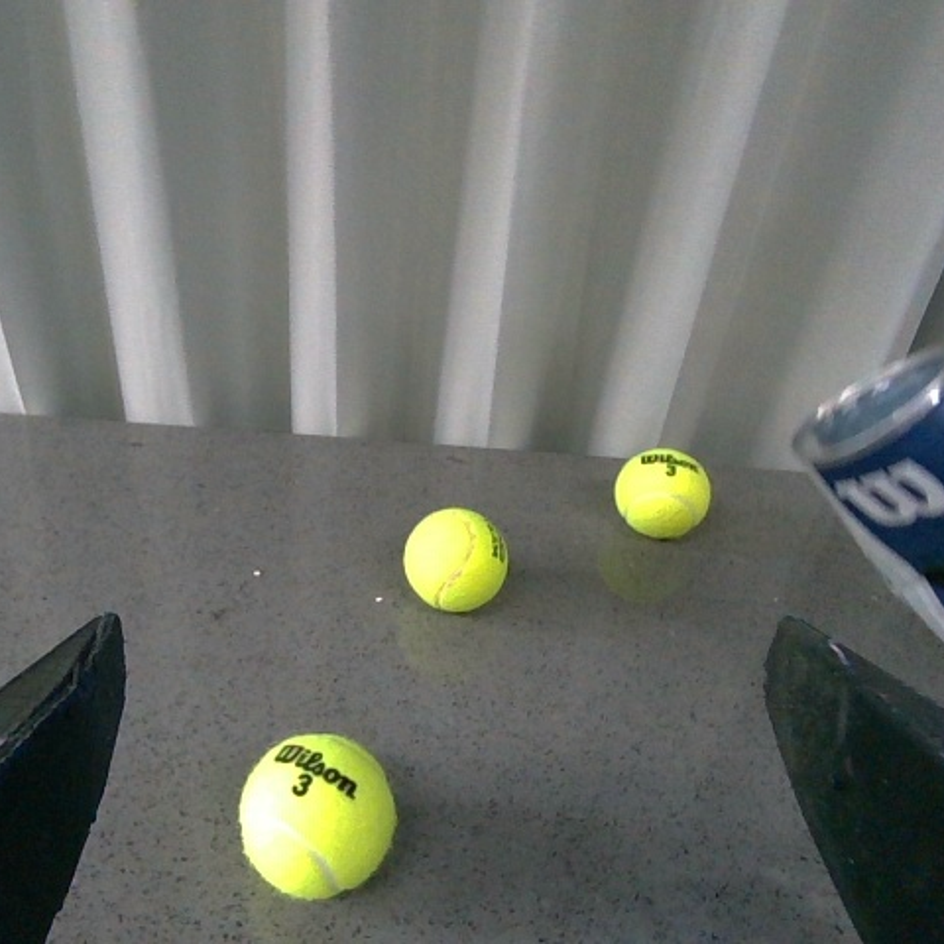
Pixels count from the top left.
Along the approach direction, how far is the yellow ball @ (317, 801) past the fingertips? Tell me briefly. Approx. 136mm.
The yellow ball @ (317, 801) — how much sideways and how much up or down to line up? Answer in a sentence. Go 29mm left and 205mm down.
